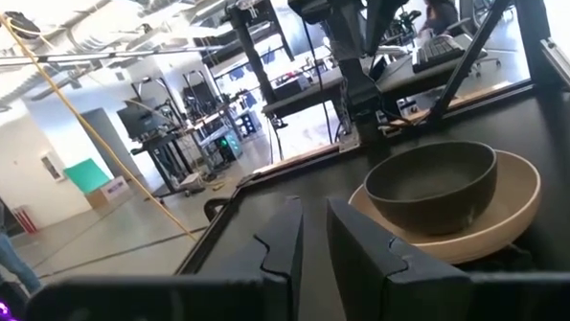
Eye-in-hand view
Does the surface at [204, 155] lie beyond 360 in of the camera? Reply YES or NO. NO
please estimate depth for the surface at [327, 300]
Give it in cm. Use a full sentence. The distance from the camera to the surface at [327, 300] is 36.2 cm.
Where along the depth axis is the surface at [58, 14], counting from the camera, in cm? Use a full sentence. From where the picture was taken, the surface at [58, 14] is about 434.6 cm away.
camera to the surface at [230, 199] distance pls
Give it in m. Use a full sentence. Measured from the camera, the surface at [230, 199] is 0.798 m away.
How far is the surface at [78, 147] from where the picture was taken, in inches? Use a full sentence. Seen from the camera, the surface at [78, 147] lies at a depth of 232.0 in.
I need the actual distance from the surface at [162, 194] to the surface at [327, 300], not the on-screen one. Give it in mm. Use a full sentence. The Euclidean distance from the surface at [162, 194] to the surface at [327, 300] measures 5705 mm.
